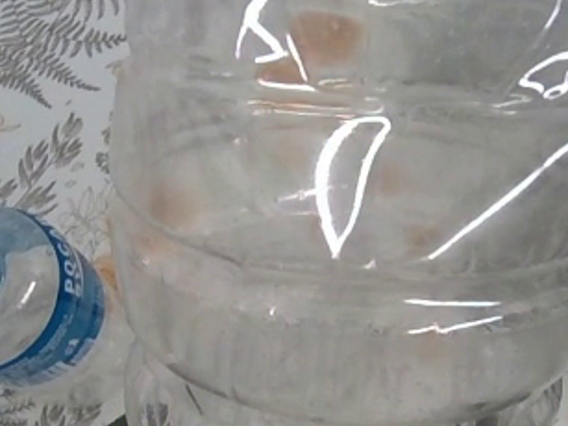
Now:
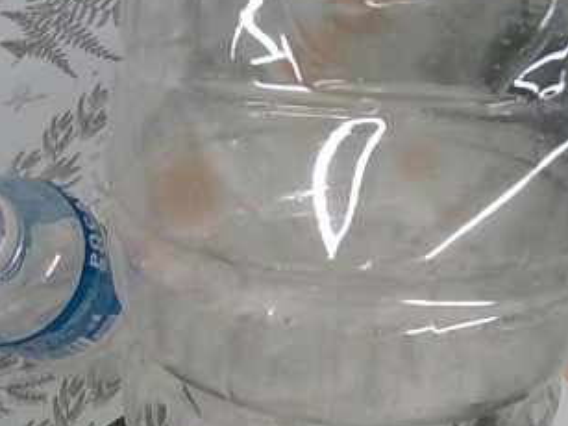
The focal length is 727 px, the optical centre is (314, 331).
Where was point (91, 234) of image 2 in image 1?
[66, 260]
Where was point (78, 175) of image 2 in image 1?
[54, 202]
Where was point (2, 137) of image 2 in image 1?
out of view
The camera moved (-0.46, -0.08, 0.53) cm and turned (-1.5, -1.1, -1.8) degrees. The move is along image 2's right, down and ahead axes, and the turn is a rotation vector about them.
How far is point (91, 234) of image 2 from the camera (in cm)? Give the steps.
Match in image 1: (66, 260)
Lens distortion: small
With the camera's turn undone = (66, 260) rotated by (1.5, 1.1, 1.8) degrees = (83, 234)
Shift in x = 83 - 91 = -8 px, too small to triangulate
Depth by eye: about 25.7 cm
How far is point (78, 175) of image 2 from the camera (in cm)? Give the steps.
Match in image 1: (54, 202)
Lens distortion: small
With the camera's turn undone = (54, 202) rotated by (1.5, 1.1, 1.8) degrees = (73, 175)
Shift in x = 73 - 78 = -5 px, too small to triangulate
Depth by eye: about 38.2 cm
